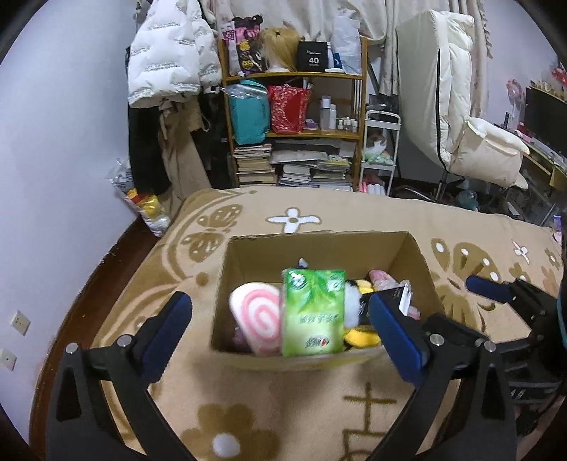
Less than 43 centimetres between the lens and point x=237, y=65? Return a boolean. false
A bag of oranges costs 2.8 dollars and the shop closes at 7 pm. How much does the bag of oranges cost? The bag of oranges costs 2.8 dollars.
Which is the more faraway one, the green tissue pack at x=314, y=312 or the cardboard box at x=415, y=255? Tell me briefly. The cardboard box is more distant.
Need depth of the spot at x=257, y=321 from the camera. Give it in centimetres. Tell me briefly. I'd say 19 centimetres.
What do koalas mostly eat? Eucalyptus leaves
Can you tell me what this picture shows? Black gripper fingers are near an open box of colourful packaged items on a flower-patterned surface, with a shelf, hanging clothes and a white chair behind.
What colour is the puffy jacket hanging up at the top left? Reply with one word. White
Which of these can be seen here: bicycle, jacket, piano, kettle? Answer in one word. Jacket
